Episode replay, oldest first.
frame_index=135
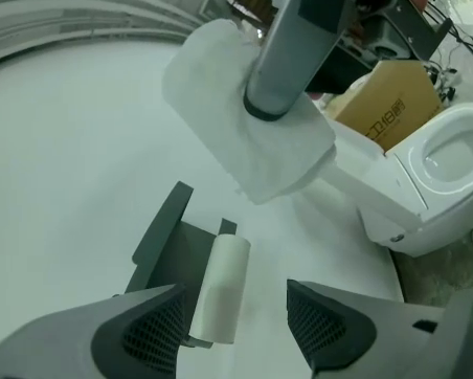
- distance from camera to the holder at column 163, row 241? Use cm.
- 12.2 cm
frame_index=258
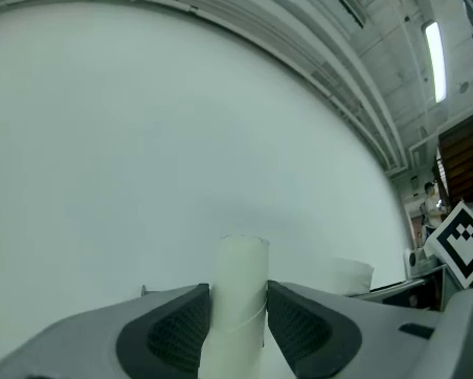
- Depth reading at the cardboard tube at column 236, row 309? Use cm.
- 9.4 cm
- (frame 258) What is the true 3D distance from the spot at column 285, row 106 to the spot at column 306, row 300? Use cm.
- 84.4 cm
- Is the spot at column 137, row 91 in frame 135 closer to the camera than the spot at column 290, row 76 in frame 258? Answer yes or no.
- yes
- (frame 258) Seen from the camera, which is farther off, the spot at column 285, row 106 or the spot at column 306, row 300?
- the spot at column 285, row 106
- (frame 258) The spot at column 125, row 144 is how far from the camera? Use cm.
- 25.4 cm
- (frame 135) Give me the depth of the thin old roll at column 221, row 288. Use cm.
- 13.2 cm
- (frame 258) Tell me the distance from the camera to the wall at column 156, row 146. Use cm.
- 28.5 cm
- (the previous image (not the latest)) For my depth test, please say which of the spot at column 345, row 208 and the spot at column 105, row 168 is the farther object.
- the spot at column 345, row 208
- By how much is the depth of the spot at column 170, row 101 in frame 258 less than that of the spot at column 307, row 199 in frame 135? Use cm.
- 8.8 cm
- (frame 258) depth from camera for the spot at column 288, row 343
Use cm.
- 7.1 cm
